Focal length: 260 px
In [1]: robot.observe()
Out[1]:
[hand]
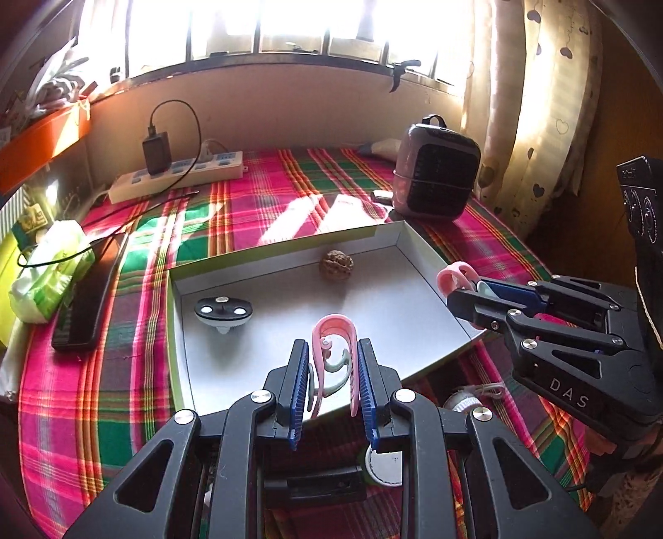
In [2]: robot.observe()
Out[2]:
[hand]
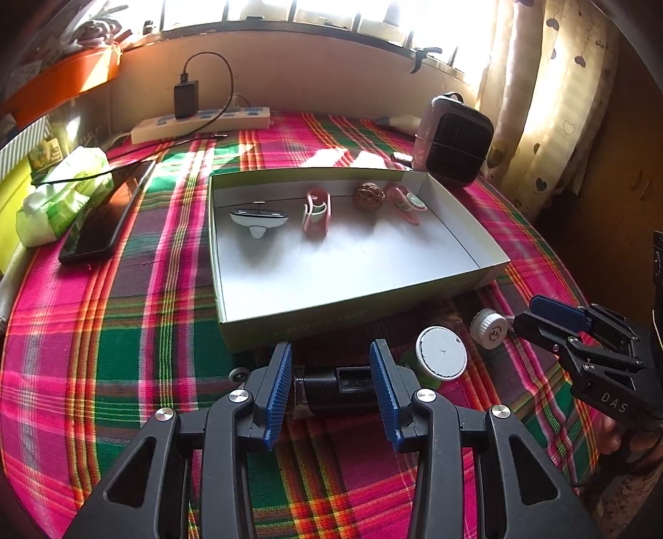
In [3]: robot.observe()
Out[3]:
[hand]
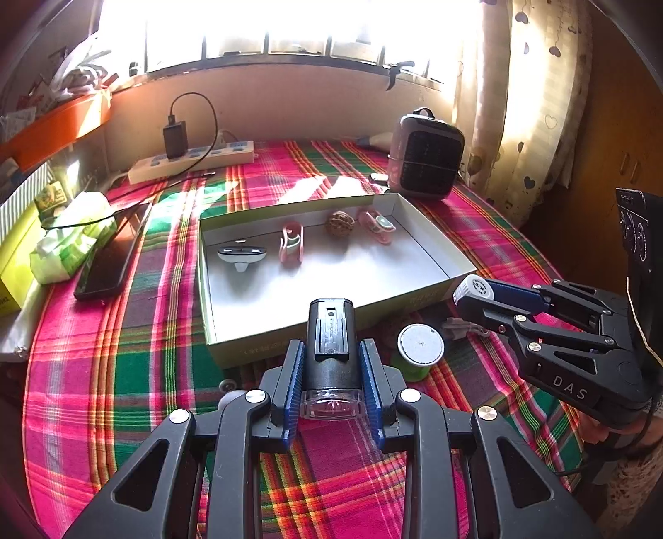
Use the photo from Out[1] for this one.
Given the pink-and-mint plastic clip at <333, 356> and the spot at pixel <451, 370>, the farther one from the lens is the spot at pixel <451, 370>.
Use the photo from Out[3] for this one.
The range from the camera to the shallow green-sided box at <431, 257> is 28 centimetres.
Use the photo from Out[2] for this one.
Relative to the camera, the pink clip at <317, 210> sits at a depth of 21 centimetres.
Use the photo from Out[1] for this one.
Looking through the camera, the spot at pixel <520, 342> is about 9 centimetres away.
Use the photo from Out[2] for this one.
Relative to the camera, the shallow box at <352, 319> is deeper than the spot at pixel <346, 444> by 4 centimetres.
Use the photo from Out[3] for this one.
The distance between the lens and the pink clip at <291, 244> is 25 centimetres.
